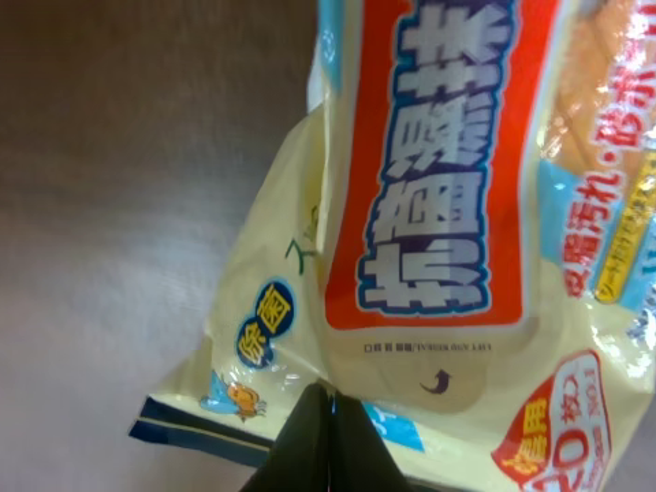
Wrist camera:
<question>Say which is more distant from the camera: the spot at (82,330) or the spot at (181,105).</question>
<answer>the spot at (82,330)</answer>
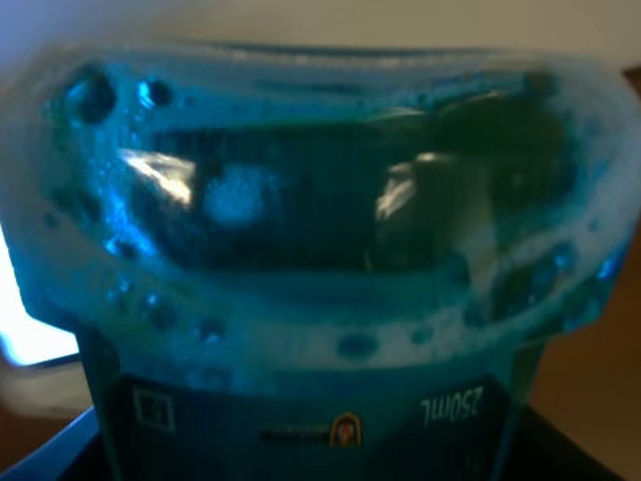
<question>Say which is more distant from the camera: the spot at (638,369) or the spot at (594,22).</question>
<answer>the spot at (594,22)</answer>
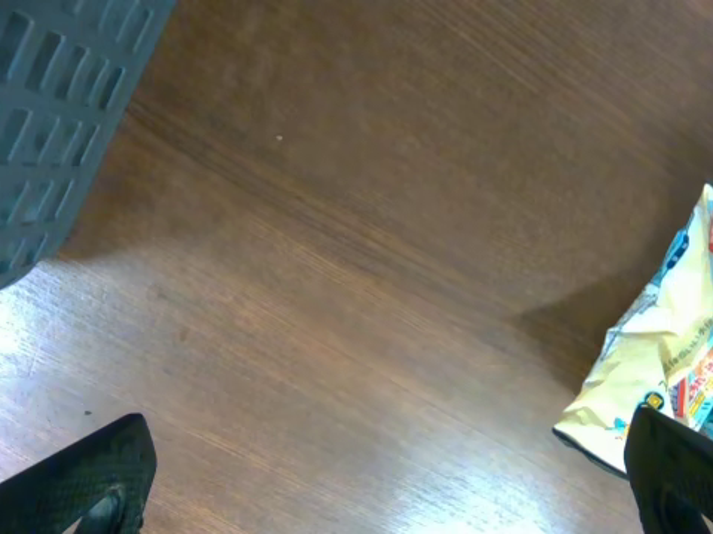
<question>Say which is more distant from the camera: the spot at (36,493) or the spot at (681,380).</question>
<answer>the spot at (681,380)</answer>
